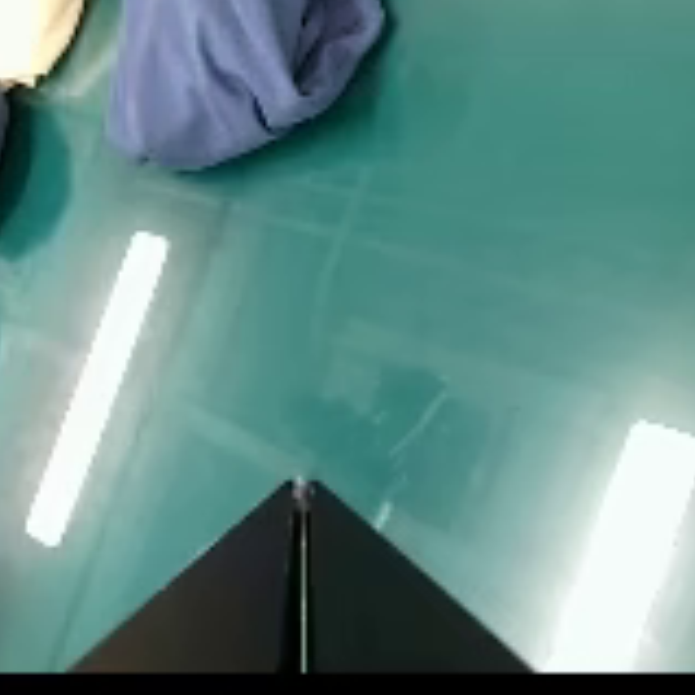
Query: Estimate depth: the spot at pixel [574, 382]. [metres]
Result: 0.457
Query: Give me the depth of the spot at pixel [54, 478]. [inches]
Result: 25.6
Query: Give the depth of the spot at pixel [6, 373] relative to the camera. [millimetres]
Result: 705
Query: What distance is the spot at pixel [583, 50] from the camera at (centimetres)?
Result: 49.7
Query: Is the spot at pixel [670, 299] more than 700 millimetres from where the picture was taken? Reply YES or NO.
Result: NO
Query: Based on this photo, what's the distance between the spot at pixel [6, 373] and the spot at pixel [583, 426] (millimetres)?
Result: 431
